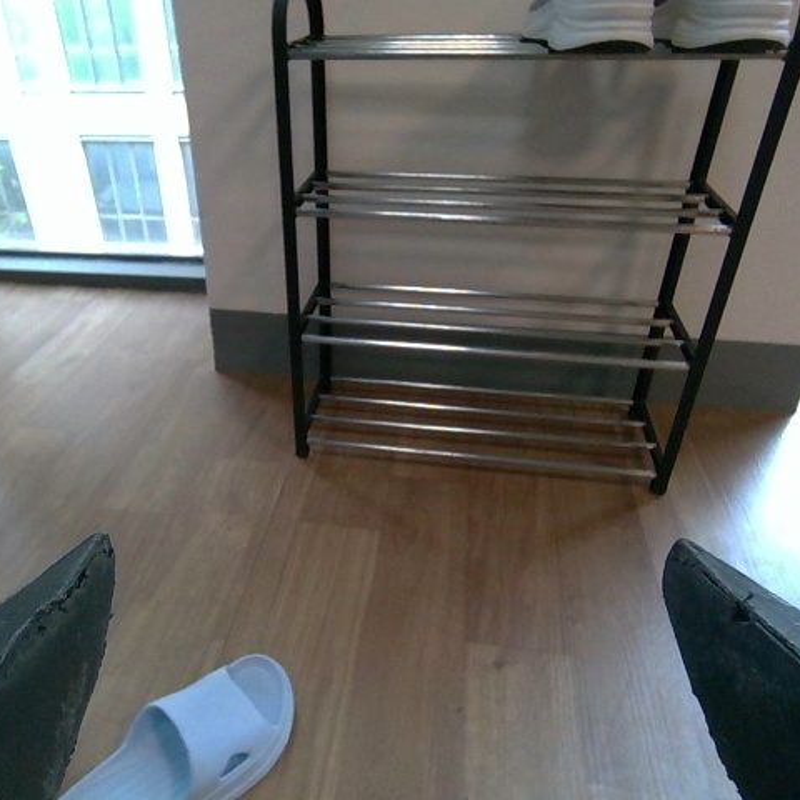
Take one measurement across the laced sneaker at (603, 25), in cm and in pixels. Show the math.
Physical size ~ 12.0 cm
Opposite edges: (525, 25), (650, 25)
Size in the image = 650 - 525 = 125 px
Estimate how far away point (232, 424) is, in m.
1.035
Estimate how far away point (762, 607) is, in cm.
8.1
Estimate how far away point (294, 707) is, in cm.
63.5
